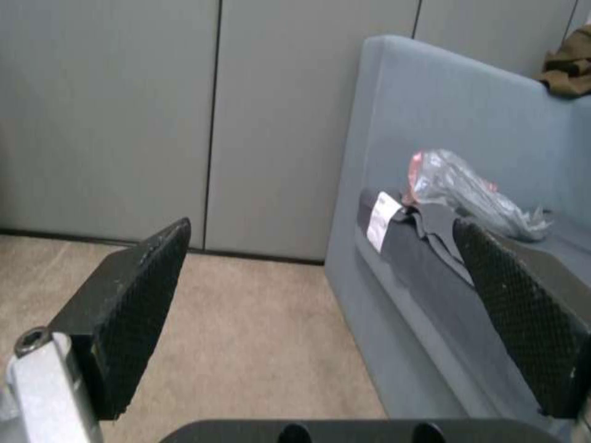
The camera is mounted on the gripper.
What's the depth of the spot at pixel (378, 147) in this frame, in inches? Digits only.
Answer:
31.9
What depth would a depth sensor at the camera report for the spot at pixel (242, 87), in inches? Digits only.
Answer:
32.5
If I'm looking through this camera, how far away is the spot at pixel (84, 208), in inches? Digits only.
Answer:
32.6
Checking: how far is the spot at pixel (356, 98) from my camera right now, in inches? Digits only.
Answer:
34.4
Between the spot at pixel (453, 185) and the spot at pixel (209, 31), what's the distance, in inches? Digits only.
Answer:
26.5
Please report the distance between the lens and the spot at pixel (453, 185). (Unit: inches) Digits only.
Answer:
27.3
